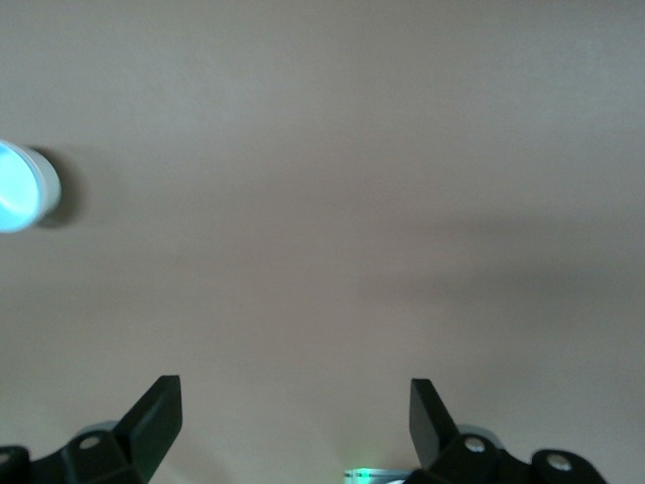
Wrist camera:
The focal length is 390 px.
- i need the depth for the surface at [336, 352]
Tell me briefly.
- Depth: 61.9 centimetres.
- If you measured from the camera, would the surface at [545, 44] or the surface at [233, 297] be closer? Answer in a sentence.
- The surface at [545, 44] sits closer.
- How far is the blue bowl at [14, 188] from where the picture was taken? Tell me briefly.
- Somewhere near 56.0 centimetres.
- What is the true 3D distance from the blue bowl at [14, 188] to the surface at [233, 297]? Tell me briefly.
- Somewhere around 35.2 centimetres.
- Let me check the distance from the surface at [568, 32] to the surface at [459, 276]. Tell me briefly.
- Approximately 34.5 centimetres.
- In this picture, how far from the camera is the surface at [228, 198]? Answer in a sentence.
- I'd say 56.3 centimetres.
